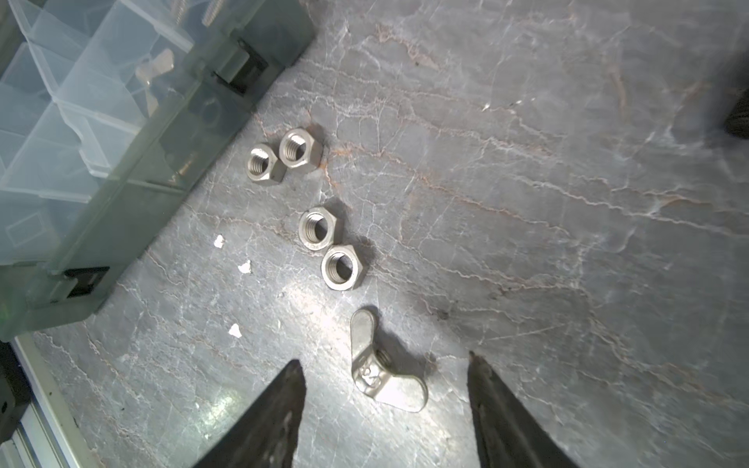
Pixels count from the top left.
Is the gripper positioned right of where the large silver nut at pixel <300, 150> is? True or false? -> true
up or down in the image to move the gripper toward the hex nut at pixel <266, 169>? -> up
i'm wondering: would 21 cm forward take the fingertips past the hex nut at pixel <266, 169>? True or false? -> true
